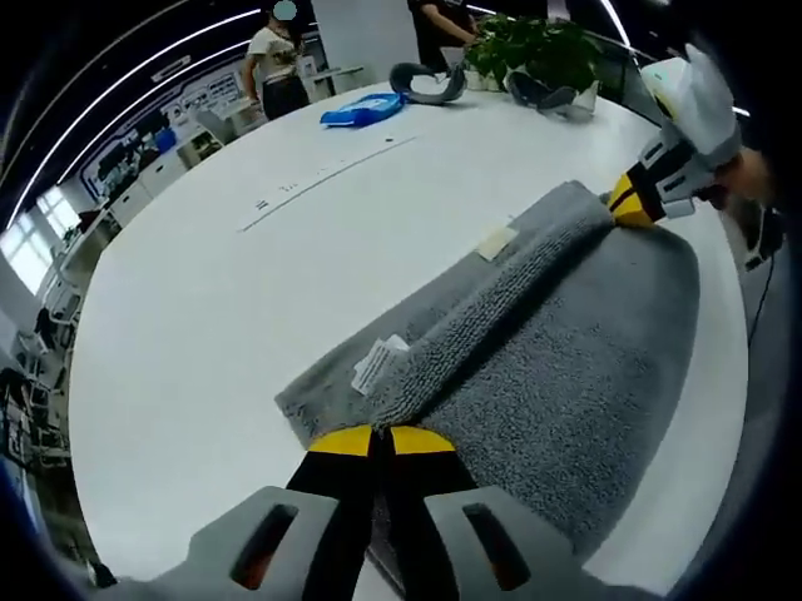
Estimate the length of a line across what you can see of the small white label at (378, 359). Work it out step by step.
Physical size ≈ 3.5 cm
Edge pixels: (353, 387), (399, 337)
Apparent size = √((399 - 353)² + (387 - 337)²) = 68 px
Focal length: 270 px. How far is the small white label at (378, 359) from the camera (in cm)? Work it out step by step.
Depth = focal length · physical size / apparent size = 270 · 3.5 / 68 = 13.9 cm
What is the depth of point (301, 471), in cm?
6.9
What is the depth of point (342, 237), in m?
0.219
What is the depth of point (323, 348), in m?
0.160
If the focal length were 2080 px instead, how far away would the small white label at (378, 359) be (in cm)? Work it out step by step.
Depth = focal length · physical size / apparent size = 2080 · 3.5 / 68 = 107.1 cm
